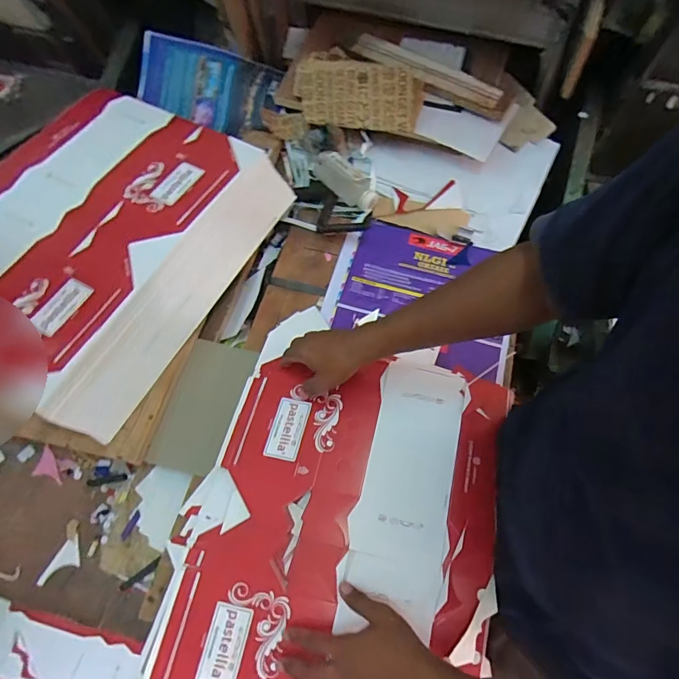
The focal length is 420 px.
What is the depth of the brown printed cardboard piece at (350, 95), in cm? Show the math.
Endpoints: (293, 84), (423, 103)
Actual span ≈ 26.2 cm
Apparent span = √((423 - 293)² + (103 - 84)²) = 131 px
Distance from the camera = focal length · actual span / apparent span = 420 · 26.2 / 131 = 84.0 cm
